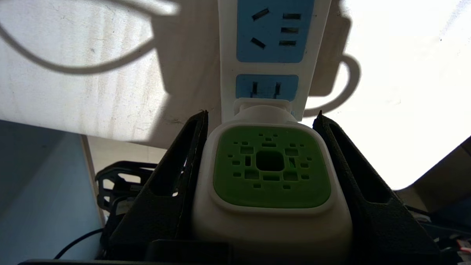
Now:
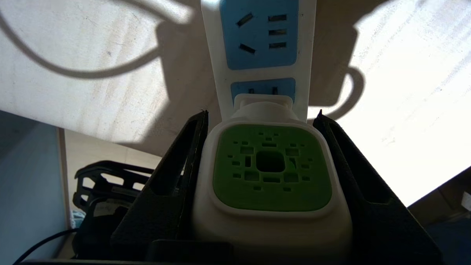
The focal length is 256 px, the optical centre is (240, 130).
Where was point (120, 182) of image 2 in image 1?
[138, 180]
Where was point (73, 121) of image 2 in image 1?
[74, 123]
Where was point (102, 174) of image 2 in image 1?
[119, 174]
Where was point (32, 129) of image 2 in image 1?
[58, 141]
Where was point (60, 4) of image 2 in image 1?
[37, 7]
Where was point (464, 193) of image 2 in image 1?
out of view
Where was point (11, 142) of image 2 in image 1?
[41, 155]
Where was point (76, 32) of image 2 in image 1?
[57, 33]
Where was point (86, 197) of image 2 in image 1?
[108, 198]
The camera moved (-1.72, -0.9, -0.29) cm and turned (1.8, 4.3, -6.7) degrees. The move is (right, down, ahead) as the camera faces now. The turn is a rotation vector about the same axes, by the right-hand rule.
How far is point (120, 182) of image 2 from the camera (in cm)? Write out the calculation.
Same point in image 1: (138, 180)
Lens distortion: small
With the camera's turn undone = (138, 180) rotated by (-1.8, -4.3, 6.7) degrees = (108, 176)
Shift in x = 108 - 120 = -12 px
Pixels from centre = 108 - 240 = -132 px
Depth = (focal length * move right - pixels from centre * move ahead) / shift = (256 * (-1.72) - (-132) * (-0.29)) / (-12) = (-440.32 - 38.28) / (-12) = -478.6 / (-12) = 39.9 cm
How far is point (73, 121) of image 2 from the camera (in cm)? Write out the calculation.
Same point in image 1: (74, 123)
Lens distortion: small
With the camera's turn undone = (74, 123) rotated by (-1.8, -4.3, 6.7) degrees = (47, 109)
Shift in x = 47 - 73 = -26 px
Pixels from centre = 47 - 240 = -193 px
Depth = (focal length * move right - pixels from centre * move ahead) / shift = (256 * (-1.72) - (-193) * (-0.29)) / (-26) = (-440.32 - 55.97) / (-26) = -496.29 / (-26) = 19.1 cm
